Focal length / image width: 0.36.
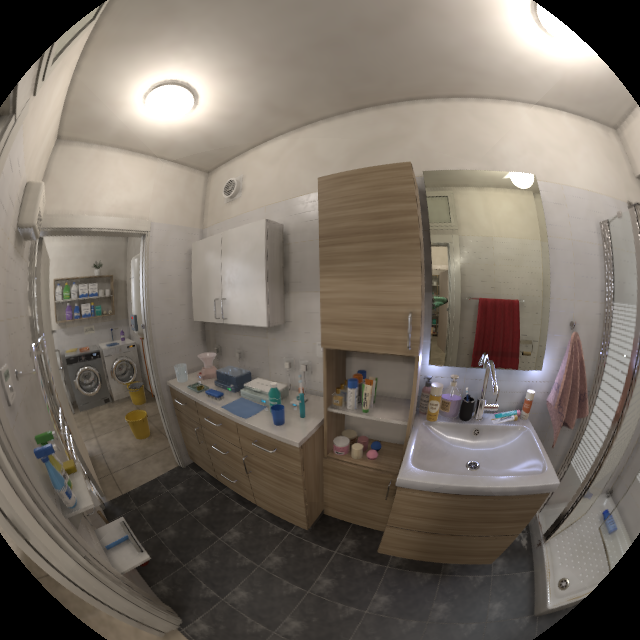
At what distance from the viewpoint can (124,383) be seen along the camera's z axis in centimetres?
257.4

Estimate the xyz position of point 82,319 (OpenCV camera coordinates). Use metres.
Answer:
(-3.817, -0.008, 2.317)

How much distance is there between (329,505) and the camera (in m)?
1.119

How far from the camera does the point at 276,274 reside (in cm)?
132.0

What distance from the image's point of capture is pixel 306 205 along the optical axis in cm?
125.3

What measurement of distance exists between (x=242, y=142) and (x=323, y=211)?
1105mm

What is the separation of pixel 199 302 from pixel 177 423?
3.434 feet

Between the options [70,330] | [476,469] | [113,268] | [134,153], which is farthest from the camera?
[113,268]

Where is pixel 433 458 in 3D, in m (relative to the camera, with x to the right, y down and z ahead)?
(0.468, 0.571, 0.756)

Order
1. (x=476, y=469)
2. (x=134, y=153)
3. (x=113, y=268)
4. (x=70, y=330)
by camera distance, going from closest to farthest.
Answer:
1. (x=476, y=469)
2. (x=134, y=153)
3. (x=70, y=330)
4. (x=113, y=268)

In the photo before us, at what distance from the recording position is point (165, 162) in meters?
1.272

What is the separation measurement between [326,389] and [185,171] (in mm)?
2028

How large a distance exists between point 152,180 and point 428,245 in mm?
1957

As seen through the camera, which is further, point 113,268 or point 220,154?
point 113,268

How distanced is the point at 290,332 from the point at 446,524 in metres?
1.308

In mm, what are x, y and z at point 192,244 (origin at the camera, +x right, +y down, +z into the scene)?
(-1003, -594, 1566)

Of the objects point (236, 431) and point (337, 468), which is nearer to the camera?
point (337, 468)

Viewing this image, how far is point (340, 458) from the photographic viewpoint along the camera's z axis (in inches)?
41.96

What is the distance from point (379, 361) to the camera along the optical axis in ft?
3.792

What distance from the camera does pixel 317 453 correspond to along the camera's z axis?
3.519ft

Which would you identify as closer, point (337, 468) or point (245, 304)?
point (337, 468)

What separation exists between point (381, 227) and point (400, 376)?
72.8 cm

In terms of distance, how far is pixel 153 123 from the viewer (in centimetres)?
80.6
